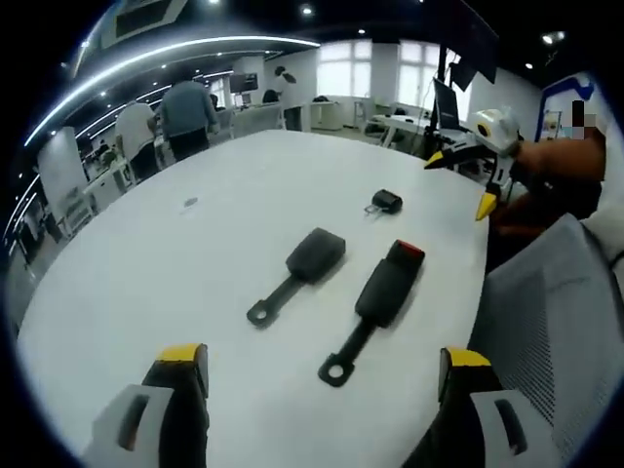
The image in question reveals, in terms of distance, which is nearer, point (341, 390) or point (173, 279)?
point (341, 390)

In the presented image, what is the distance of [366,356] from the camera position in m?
0.194

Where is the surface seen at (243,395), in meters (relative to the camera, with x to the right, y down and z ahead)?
(-0.078, 0.145, 0.159)

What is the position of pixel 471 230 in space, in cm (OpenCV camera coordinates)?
(31.6, -4.2, 35.2)

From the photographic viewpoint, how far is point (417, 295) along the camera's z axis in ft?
0.810

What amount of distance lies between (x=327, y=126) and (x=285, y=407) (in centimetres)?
486.6

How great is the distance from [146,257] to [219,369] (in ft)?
0.915

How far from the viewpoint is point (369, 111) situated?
3.759m

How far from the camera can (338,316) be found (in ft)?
0.755

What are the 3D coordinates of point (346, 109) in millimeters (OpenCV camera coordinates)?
(581, -3266, 3984)

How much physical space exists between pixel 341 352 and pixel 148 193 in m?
0.762

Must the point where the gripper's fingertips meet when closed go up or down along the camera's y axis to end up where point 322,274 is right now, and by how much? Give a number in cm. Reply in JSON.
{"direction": "up", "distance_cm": 2.8}

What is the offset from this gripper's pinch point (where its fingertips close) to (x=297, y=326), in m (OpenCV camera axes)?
(-0.030, 0.027, 0.105)

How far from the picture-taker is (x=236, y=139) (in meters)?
0.907

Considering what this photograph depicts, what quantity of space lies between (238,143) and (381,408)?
3.441 feet

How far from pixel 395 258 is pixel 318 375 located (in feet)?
0.563

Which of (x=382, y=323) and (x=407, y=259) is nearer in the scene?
(x=382, y=323)

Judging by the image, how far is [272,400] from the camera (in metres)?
0.159

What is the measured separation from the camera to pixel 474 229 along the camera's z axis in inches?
14.02

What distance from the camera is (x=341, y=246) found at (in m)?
0.276

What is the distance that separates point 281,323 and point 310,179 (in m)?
0.368

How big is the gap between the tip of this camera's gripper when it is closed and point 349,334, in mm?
106

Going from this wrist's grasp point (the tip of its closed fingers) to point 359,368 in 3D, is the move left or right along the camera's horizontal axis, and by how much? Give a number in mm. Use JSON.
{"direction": "right", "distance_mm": 35}

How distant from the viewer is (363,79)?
138.10 inches

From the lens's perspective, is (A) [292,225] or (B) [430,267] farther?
(A) [292,225]

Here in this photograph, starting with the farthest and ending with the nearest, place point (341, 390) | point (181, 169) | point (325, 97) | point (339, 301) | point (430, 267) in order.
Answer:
point (325, 97) > point (181, 169) > point (430, 267) > point (339, 301) > point (341, 390)

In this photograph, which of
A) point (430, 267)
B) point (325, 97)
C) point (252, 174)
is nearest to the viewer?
point (430, 267)
